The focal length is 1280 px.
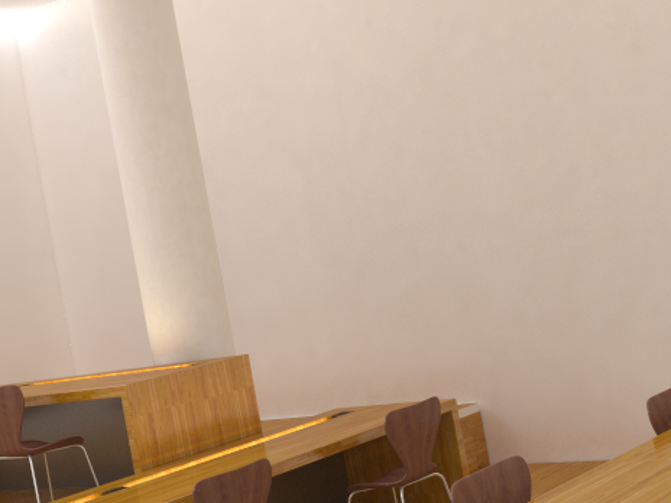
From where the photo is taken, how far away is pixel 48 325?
32.1 ft

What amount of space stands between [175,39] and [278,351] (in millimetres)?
2560

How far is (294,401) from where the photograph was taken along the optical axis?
8.48m

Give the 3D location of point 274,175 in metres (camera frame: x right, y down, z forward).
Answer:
(-0.40, -0.49, 8.37)

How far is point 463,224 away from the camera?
7449mm

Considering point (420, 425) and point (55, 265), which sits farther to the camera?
point (55, 265)

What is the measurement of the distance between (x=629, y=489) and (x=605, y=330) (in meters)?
3.54

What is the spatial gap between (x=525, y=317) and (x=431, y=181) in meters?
0.99

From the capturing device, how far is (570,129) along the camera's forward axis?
22.7 feet

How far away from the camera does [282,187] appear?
8335 millimetres

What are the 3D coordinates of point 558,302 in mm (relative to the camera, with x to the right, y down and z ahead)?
(1246, 286, 7093)

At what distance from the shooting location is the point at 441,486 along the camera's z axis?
6.14m

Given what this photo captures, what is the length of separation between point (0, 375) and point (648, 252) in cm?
498

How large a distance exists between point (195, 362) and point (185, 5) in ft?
10.8

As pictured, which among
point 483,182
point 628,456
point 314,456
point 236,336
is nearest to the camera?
point 628,456

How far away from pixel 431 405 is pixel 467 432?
1.94 metres

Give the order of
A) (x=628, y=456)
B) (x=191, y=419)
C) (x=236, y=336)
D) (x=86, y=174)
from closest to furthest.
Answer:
(x=628, y=456)
(x=191, y=419)
(x=236, y=336)
(x=86, y=174)

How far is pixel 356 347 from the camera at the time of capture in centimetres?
809

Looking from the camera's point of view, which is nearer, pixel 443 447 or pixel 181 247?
pixel 443 447

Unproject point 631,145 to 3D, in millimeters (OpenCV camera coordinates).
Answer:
(1563, -561, 6695)

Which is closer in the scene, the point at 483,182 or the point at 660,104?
the point at 660,104

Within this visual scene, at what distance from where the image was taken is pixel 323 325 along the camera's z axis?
824 cm

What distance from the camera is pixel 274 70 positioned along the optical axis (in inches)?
326
